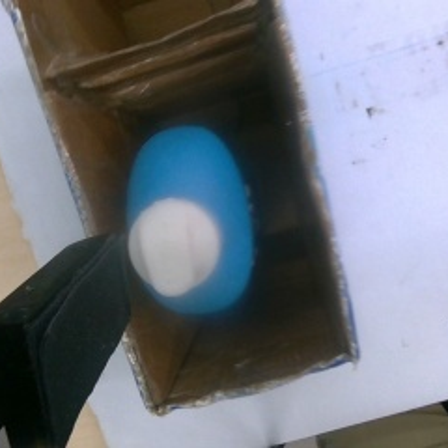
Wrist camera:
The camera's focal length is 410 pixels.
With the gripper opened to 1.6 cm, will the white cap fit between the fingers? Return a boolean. false
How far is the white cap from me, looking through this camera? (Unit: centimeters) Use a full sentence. The white cap has a depth from the camera of 13.8 cm.
